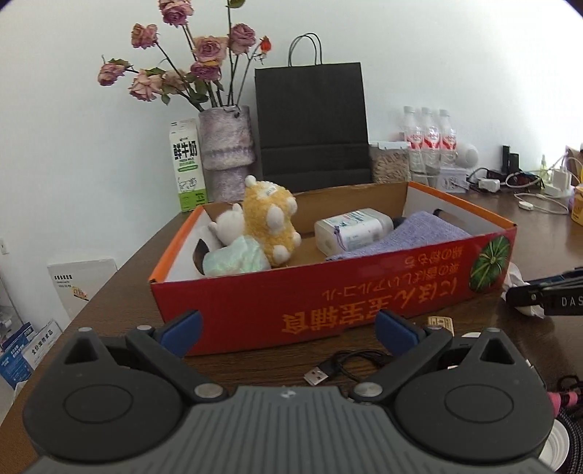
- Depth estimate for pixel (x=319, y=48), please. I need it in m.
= 0.597
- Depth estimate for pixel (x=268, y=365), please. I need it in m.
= 0.188
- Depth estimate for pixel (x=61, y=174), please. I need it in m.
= 0.695
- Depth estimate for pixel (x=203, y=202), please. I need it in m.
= 0.668
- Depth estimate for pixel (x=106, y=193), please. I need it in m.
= 0.734
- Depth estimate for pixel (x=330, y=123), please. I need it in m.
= 0.583
